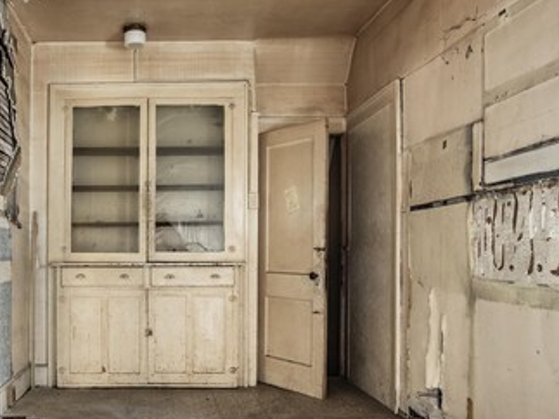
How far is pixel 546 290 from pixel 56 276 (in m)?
3.37

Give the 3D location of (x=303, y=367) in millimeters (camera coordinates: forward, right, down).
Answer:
(4086, 173, 1242)

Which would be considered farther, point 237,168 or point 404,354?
point 237,168

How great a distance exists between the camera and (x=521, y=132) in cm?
258

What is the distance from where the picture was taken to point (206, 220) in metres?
4.42

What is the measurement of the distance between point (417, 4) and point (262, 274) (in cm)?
227

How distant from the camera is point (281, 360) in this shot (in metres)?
4.26

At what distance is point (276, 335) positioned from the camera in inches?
170

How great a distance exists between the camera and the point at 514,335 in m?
2.55

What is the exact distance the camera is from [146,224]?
4190mm

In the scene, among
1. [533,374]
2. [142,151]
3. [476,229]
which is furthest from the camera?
[142,151]

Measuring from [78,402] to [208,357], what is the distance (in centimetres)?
110

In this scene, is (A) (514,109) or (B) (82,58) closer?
(A) (514,109)

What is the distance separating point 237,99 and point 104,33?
1191mm

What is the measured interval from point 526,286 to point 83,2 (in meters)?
3.23

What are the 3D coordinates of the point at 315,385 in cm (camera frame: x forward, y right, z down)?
(398, 26, 134)

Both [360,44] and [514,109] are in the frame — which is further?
[360,44]

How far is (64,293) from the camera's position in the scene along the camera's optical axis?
404 cm

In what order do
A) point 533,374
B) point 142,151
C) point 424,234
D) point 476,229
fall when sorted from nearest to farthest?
point 533,374 < point 476,229 < point 424,234 < point 142,151

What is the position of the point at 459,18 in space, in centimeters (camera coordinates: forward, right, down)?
(314, 93, -101)

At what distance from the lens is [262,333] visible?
4456 mm

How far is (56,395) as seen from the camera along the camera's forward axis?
371 centimetres

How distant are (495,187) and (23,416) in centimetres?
309
